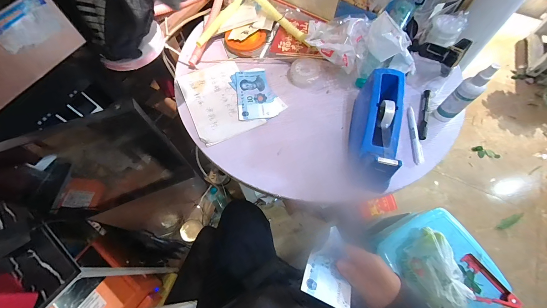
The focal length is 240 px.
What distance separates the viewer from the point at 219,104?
1.734 feet

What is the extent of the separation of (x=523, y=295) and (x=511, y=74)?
1.25m

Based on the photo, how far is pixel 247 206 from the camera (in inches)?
28.69

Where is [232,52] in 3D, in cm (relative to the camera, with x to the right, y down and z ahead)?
(-10.1, -25.2, 59.3)

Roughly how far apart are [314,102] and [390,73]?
16.2 cm

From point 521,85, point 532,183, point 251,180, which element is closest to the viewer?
point 251,180

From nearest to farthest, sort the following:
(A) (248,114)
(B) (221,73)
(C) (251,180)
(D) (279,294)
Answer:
(D) (279,294) → (C) (251,180) → (A) (248,114) → (B) (221,73)

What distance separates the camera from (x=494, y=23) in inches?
25.07

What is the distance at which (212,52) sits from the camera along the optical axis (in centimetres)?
60.1

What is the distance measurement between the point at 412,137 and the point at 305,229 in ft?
2.56

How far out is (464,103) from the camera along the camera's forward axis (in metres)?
0.45

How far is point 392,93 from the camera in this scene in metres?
0.43

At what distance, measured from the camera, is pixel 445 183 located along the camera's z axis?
3.845ft

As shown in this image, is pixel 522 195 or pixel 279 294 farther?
pixel 522 195

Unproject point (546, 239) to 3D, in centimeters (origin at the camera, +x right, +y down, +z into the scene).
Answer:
(123.7, 38.8, 108.0)

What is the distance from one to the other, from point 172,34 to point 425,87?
1.975ft

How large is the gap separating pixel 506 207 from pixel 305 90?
127.6 centimetres

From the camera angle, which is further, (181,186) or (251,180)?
(181,186)

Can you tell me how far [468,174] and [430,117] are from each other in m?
1.00

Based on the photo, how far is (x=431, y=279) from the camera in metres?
0.56

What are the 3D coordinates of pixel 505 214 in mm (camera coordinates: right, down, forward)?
(1106, 289, 1136)

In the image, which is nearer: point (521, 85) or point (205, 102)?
point (205, 102)

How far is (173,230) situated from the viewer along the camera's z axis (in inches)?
41.16
